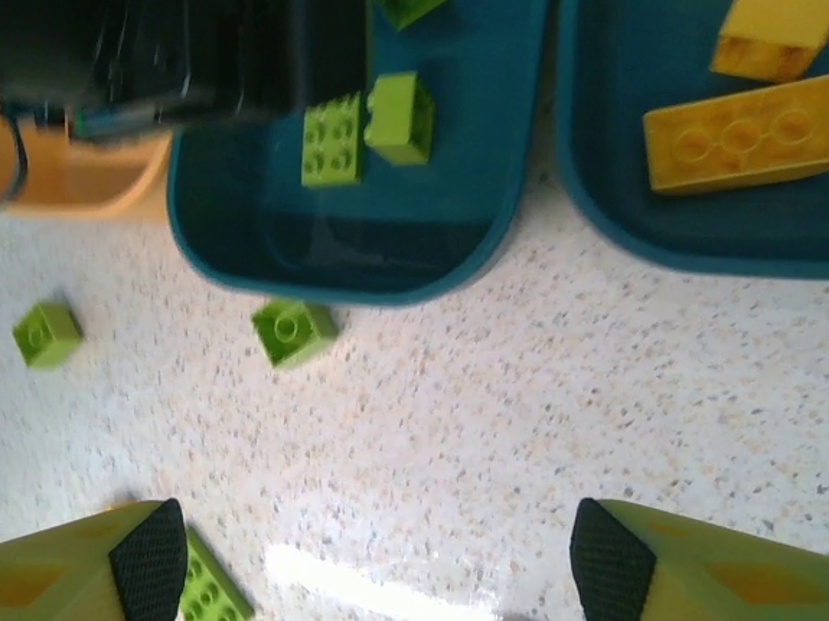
If you ran np.flipud on the photo, which side would the lime green lego at pixel (48, 334) appear on, right or left?
Left

Horizontally speaking, is the lime green lego at pixel (48, 334) between the lime green square brick at pixel (215, 608) and the right edge of the image?
No

If the items were numbered upward starting from the bottom of the picture, which of the lime green square brick at pixel (215, 608) or the lime green lego at pixel (48, 334) gets the larger number?
The lime green lego

